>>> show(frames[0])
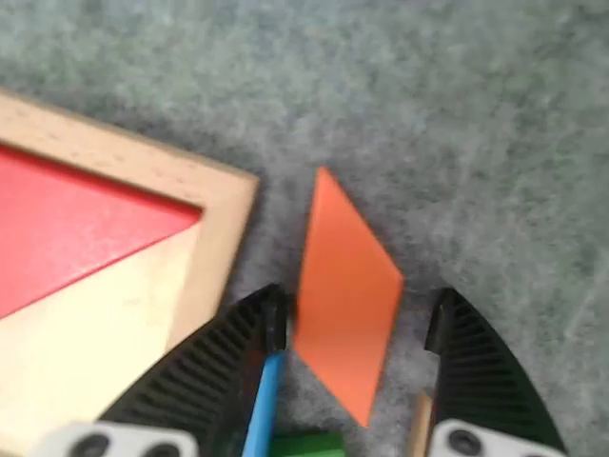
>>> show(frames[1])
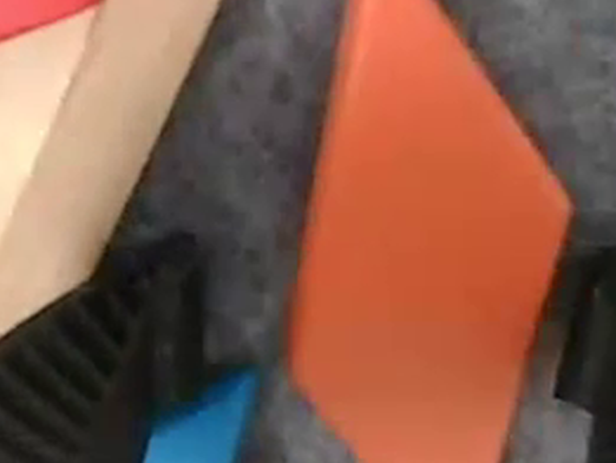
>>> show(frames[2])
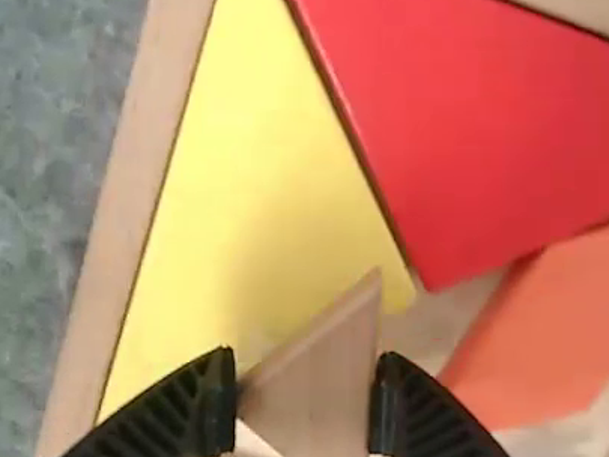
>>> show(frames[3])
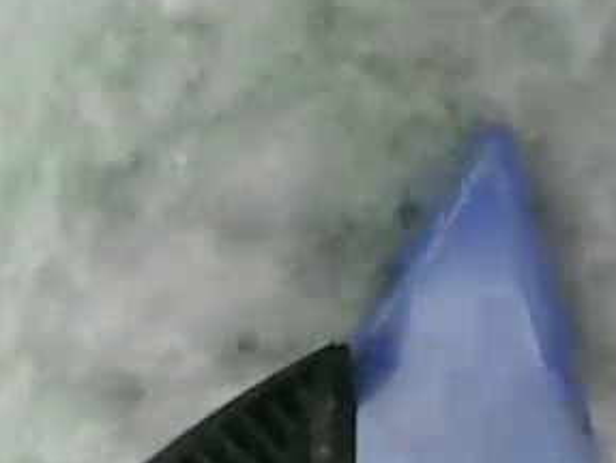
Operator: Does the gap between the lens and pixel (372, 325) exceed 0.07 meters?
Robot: yes
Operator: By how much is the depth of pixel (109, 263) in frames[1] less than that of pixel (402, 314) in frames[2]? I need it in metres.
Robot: 0.023 meters
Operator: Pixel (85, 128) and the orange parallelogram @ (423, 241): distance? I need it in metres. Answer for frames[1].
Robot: roughly 0.036 meters
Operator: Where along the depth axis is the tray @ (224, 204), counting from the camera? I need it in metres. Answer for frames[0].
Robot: roughly 0.105 meters
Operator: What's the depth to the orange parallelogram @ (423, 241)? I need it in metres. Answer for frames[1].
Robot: roughly 0.110 meters
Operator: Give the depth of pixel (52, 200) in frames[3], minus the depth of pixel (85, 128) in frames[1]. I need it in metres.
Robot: 0.023 meters
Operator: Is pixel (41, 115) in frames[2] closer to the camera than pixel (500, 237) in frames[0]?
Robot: no
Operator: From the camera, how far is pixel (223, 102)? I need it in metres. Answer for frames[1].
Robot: roughly 0.111 meters
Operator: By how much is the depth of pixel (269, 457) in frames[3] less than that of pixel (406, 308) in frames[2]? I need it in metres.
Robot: 0.029 meters
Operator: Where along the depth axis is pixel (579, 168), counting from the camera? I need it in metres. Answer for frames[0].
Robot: roughly 0.107 meters
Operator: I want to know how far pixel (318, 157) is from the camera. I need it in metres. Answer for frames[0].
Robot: roughly 0.107 meters
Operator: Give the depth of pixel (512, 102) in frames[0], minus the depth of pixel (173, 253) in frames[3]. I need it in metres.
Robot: -0.025 meters
